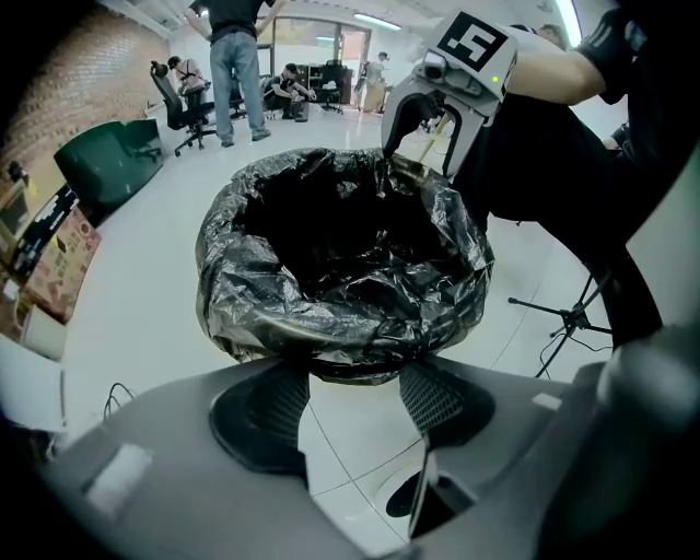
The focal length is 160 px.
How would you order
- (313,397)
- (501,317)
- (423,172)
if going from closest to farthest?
(423,172) → (313,397) → (501,317)

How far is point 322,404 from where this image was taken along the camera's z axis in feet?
0.90

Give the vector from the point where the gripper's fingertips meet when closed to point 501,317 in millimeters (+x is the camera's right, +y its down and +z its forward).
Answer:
(485, 91, 320)

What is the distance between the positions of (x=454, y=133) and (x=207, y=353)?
0.59 meters

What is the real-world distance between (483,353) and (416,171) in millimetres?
493

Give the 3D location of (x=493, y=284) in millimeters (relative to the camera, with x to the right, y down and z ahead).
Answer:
(521, 40, 502)

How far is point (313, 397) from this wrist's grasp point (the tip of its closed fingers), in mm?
271

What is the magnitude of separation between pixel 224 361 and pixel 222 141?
184.2 centimetres

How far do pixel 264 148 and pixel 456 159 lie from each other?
1466 mm

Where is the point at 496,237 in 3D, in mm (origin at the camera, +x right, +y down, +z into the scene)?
(725, -184, 672)

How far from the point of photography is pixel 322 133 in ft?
4.41

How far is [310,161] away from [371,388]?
0.40m

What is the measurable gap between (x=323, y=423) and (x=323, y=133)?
203.5cm

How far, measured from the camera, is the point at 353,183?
0.578 feet

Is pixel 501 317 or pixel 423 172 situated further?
pixel 501 317

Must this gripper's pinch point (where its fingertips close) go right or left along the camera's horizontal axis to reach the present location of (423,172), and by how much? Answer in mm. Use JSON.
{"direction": "right", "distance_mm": 68}

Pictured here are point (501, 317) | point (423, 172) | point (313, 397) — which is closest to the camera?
point (423, 172)

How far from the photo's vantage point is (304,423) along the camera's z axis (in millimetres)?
248

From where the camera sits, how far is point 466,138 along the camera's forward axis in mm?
133

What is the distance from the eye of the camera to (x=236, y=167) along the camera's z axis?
2.608 feet

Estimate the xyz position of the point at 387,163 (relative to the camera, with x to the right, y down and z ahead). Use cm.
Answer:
(4.0, -12.8, 16.7)

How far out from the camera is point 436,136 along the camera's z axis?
0.72 m

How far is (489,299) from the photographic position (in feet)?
1.53

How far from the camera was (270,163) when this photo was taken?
0.13 meters

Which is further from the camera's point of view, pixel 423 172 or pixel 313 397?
pixel 313 397
